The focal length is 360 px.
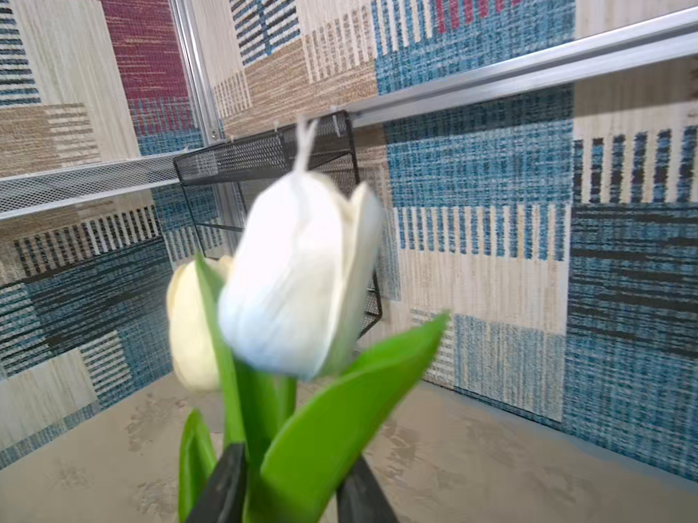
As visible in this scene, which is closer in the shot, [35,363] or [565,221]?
[565,221]

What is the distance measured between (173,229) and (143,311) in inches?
6.80

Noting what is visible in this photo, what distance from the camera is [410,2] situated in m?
0.43

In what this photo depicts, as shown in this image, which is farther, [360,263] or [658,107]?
[658,107]

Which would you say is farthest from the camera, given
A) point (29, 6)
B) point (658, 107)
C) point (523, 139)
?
point (29, 6)

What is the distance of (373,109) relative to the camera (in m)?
0.46

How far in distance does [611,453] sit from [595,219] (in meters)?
0.25

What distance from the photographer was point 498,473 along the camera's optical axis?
1.366 ft

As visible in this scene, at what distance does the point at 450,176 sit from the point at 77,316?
0.67 meters

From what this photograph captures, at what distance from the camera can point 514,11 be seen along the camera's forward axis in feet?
1.26

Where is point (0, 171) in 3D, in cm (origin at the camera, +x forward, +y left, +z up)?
(48.9, 55.7, 13.6)

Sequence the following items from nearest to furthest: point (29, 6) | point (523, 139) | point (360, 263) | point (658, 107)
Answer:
point (360, 263) < point (658, 107) < point (523, 139) < point (29, 6)

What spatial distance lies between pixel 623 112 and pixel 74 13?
0.79 m

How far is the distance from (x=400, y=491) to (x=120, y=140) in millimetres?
702

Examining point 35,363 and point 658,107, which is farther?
point 35,363

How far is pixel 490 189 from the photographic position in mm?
460

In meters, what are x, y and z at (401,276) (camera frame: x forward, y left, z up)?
(0.577, -0.076, -0.022)

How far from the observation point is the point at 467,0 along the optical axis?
402mm

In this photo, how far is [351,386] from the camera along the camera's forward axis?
0.08m

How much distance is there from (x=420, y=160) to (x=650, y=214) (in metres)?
0.23

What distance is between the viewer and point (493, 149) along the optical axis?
17.39 inches

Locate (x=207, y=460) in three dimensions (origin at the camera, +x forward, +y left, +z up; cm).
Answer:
(13.0, 5.5, -7.2)

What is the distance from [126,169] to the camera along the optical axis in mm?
596
